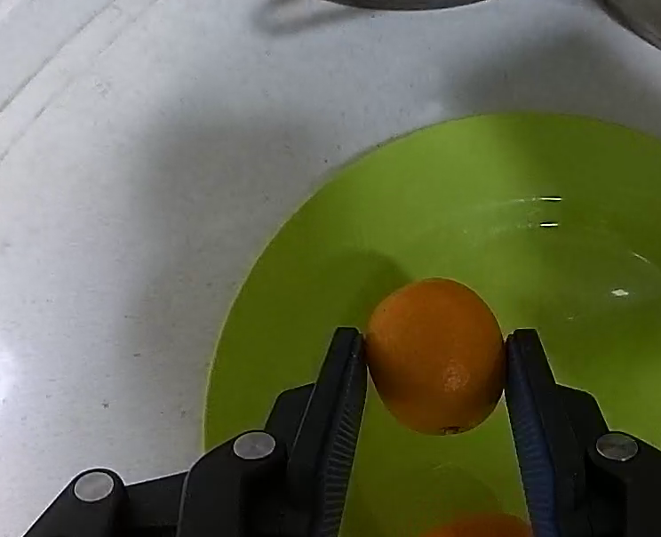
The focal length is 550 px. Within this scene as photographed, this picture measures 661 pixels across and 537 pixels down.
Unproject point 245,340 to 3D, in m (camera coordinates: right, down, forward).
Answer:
(-0.027, 0.022, 0.167)

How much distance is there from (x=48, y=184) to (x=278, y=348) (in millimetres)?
144

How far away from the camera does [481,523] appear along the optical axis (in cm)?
12.4

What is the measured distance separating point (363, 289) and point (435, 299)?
6.5 centimetres

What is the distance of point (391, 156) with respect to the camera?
7.37 inches

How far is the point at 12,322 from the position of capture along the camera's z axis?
0.20 meters

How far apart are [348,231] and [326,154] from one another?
4.9 centimetres

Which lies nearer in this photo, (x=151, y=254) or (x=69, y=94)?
(x=151, y=254)

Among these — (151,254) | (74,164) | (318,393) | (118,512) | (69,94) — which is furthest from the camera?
(69,94)

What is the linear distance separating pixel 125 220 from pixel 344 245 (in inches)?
3.79

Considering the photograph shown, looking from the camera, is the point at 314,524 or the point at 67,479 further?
the point at 67,479

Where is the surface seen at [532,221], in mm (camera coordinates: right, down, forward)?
(71, -16, 184)

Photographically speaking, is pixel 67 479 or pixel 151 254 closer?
pixel 67 479

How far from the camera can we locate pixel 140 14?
0.892 feet

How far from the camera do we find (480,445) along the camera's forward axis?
15.8 centimetres

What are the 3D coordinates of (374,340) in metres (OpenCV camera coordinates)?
(0.009, 0.015, 0.117)

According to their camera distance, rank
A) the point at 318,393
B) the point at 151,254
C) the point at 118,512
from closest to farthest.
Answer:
1. the point at 118,512
2. the point at 318,393
3. the point at 151,254

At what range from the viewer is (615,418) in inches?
6.07

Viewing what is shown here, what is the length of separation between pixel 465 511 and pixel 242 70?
8.06 inches

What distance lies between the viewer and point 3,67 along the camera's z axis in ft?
0.80

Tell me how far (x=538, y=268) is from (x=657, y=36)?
0.15m

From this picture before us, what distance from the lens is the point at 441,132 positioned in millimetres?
188

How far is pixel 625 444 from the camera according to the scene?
0.244ft
